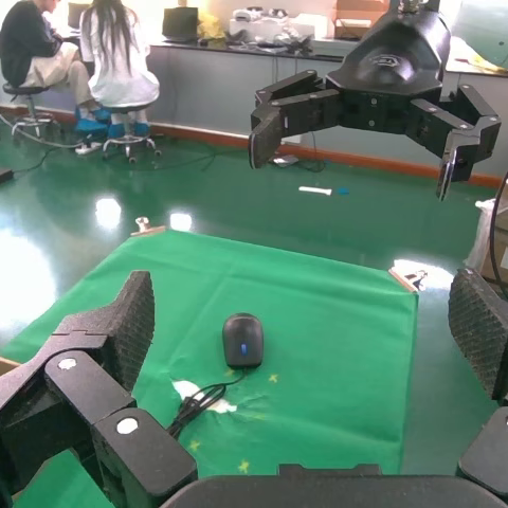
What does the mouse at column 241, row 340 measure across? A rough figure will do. 6 centimeters.
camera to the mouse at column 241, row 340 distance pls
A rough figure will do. 67 centimeters.
